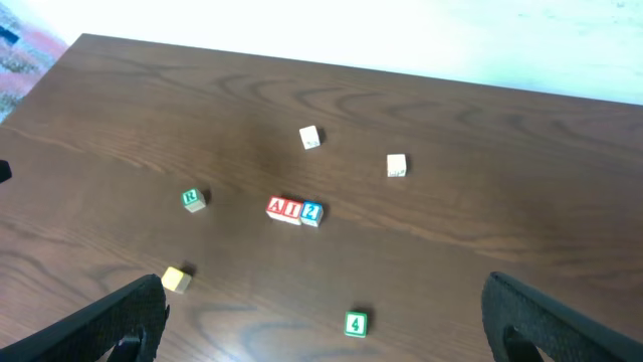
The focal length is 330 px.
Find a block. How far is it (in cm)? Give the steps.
Location: (175, 281)
Edges: (163, 274), (187, 286)
Size in pixels = √((187 - 163)² + (286 - 274)²) = 27 px
Real size ≈ 4.2 cm
Distance from the camera = focal length · real size / size in pixels = 330 · 4.2 / 27 = 51.3 cm
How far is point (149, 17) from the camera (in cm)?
80.5
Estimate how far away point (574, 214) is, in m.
0.512
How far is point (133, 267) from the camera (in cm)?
57.7
